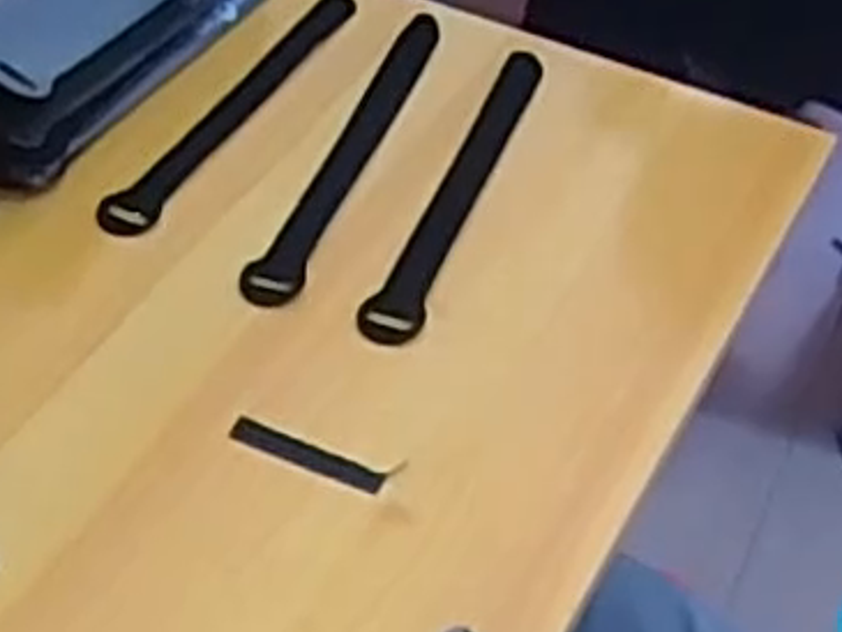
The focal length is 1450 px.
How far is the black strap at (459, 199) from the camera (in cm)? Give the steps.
Opposite edges: (540, 62), (374, 343)
Physical span ≈ 14.4 cm
Span in the image = √((540 - 374)² + (343 - 62)²) = 326 px
Depth = focal length × physical span / span in the image = 1450 × 14.4 / 326 = 64.0 cm
